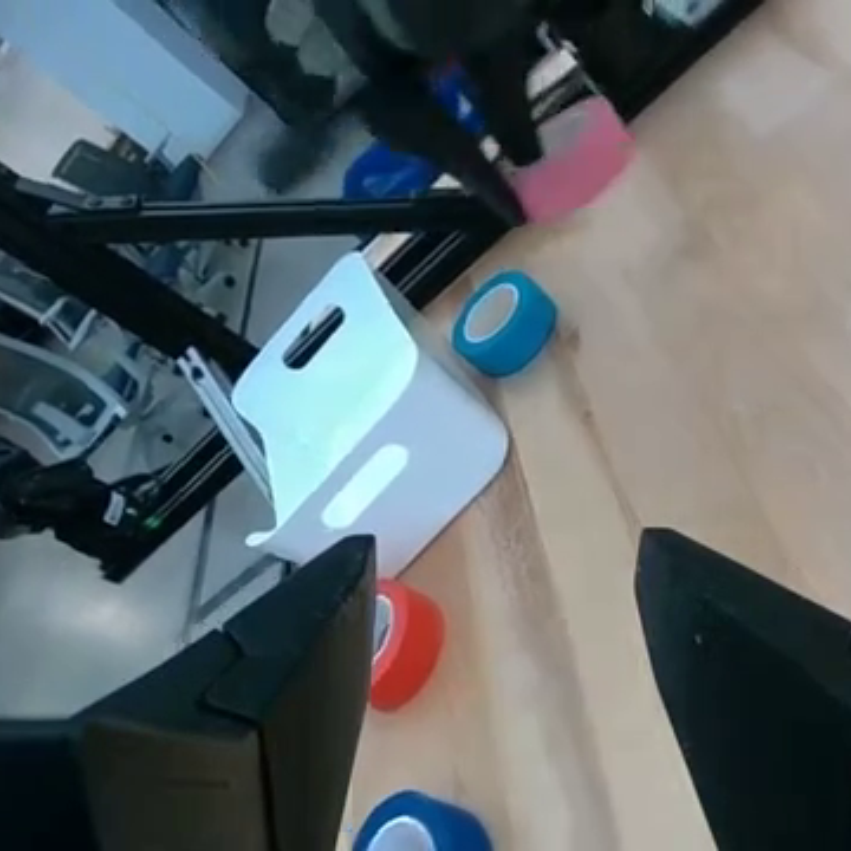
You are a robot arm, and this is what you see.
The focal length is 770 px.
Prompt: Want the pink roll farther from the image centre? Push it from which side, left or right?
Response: left

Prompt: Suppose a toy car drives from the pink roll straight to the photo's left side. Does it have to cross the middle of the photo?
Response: yes

